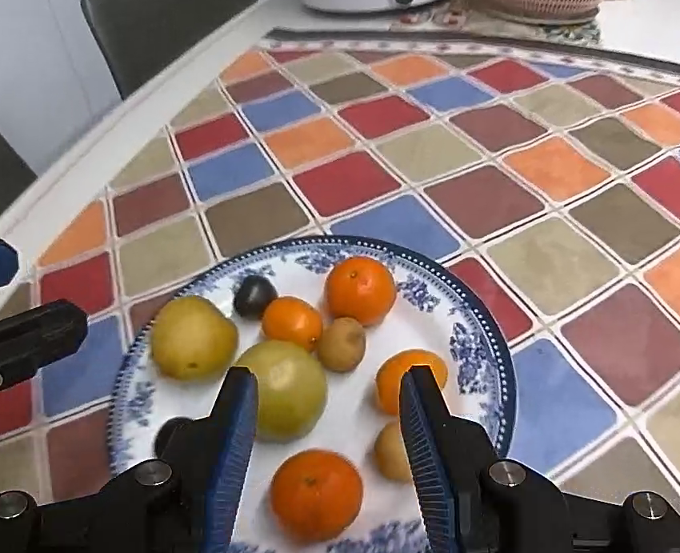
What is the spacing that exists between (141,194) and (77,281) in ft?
0.348

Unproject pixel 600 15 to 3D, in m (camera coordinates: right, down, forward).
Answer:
(0.394, -0.382, 0.588)

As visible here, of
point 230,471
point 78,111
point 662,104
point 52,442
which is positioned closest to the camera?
point 230,471

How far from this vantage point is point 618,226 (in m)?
0.307

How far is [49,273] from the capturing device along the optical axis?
1.169 feet

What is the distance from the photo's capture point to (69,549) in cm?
6.2

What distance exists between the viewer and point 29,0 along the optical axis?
0.774 m

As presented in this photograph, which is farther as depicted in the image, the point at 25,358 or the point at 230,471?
the point at 25,358

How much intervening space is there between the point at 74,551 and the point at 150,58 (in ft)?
2.773

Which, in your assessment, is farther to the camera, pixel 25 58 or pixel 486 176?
pixel 25 58

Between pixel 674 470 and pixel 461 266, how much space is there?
178 millimetres

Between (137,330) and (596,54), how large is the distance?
56.8 centimetres

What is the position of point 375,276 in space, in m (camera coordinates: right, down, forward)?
(0.019, 0.000, 0.266)

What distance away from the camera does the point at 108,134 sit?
0.508 metres

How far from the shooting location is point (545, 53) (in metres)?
0.503

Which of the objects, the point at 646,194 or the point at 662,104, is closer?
the point at 646,194

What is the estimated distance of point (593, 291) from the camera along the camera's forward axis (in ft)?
0.901

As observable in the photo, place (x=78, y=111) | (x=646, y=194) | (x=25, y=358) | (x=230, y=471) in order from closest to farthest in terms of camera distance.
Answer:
(x=230, y=471) < (x=25, y=358) < (x=646, y=194) < (x=78, y=111)

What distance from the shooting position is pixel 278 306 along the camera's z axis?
0.868ft

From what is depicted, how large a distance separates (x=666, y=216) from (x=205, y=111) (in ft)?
1.498

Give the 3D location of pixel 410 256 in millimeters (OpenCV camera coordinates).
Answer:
(42, -12, 297)

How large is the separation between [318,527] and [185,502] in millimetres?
131

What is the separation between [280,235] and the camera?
1.142 feet
